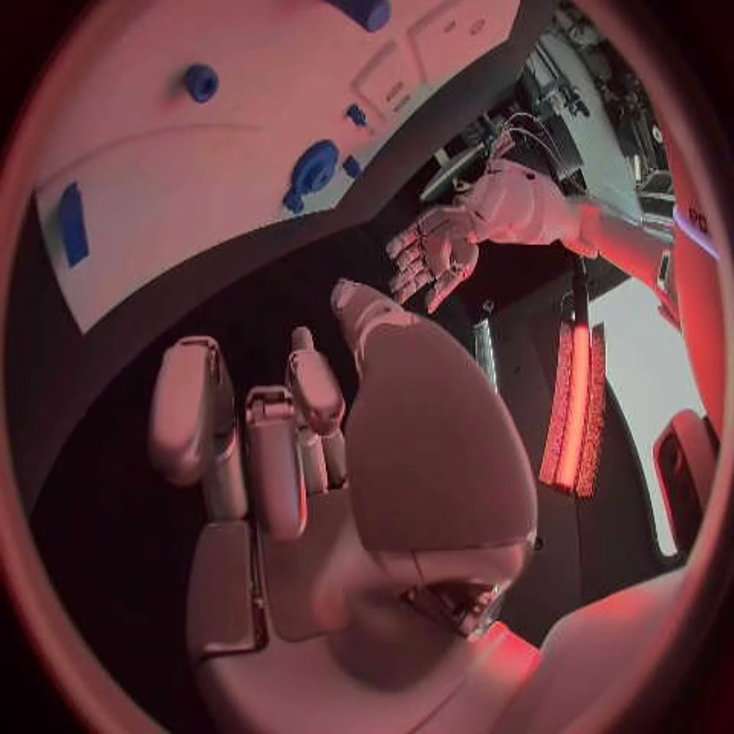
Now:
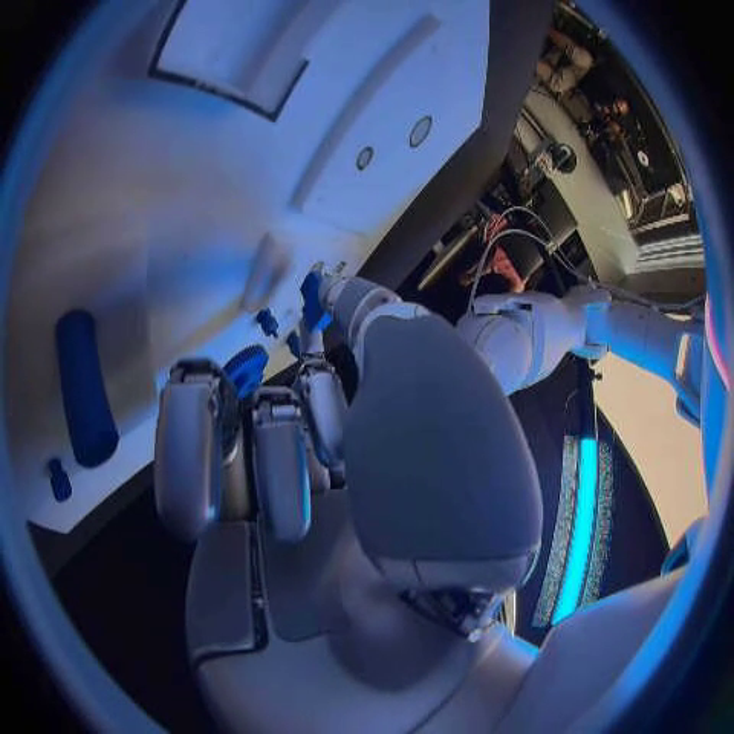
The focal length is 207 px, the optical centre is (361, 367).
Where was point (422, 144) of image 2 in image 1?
[472, 39]
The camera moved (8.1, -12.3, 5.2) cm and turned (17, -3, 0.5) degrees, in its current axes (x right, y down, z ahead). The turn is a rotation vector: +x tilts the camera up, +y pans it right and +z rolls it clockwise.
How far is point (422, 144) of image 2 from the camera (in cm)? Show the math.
Same point in image 1: (472, 39)
Lens distortion: too large to triangulate
Depth ≈ 11.2 cm
